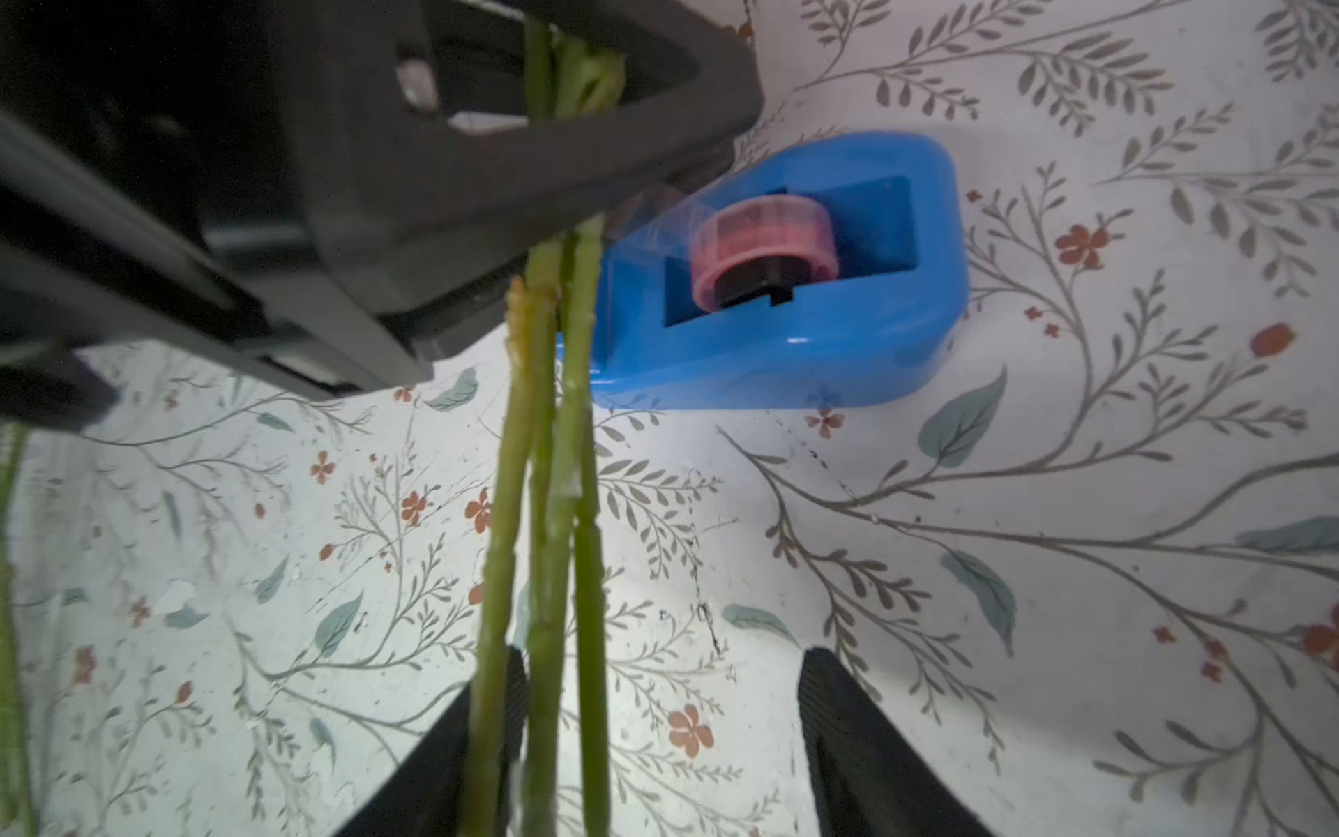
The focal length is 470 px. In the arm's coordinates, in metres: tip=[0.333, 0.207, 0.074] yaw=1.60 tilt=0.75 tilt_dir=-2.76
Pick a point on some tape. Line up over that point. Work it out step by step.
Tape: pixel (768, 246)
Where the gripper would land: (723, 621)
Gap right in the image ≈ 0.024 m
Gap up in the image ≈ 0.086 m
Image right, in the arm's axes = (cos(yaw), sin(yaw)) = (cos(1.60), sin(1.60)) = (-0.029, 1.000)
Image up, in the arm's axes = (-sin(yaw), cos(yaw)) = (-1.000, -0.029)
Move = gap right · image right + gap up · image up = 0.024 · (-0.029, 1.000) + 0.086 · (-1.000, -0.029) = (-0.087, 0.022) m
Goal = tip + move = (0.333, 0.207) + (-0.087, 0.022) = (0.246, 0.229) m
Length of the move = √((-0.087)² + 0.022²) = 0.090 m
Already lined up (within 0.02 m)? 0.090 ≥ 0.02, so no
